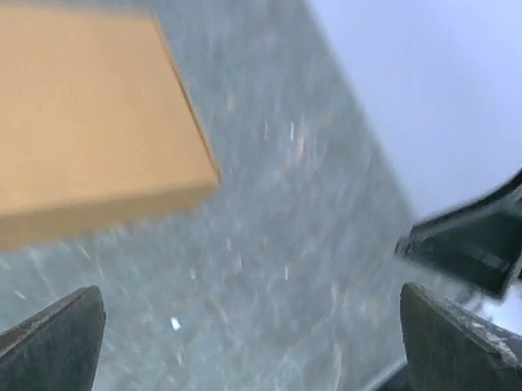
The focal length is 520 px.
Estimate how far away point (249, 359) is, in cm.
50.7
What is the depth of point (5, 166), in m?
0.36
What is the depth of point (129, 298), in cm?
45.2
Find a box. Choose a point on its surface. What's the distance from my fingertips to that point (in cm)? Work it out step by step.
Where the fingertips would meet: pixel (244, 298), depth ≈ 14.9 cm
Box: pixel (25, 122), depth ≈ 38.1 cm
Ahead = object depth - fingertip depth = 38.1 - 14.9 = 23.2 cm
Right of the fingertips ≈ -16.6 cm
Down from the fingertips ≈ -10.0 cm
Distance = √(ahead² + right² + down²) = √(23.2² + (-16.6)² + (-10.0)²) = 30.2 cm
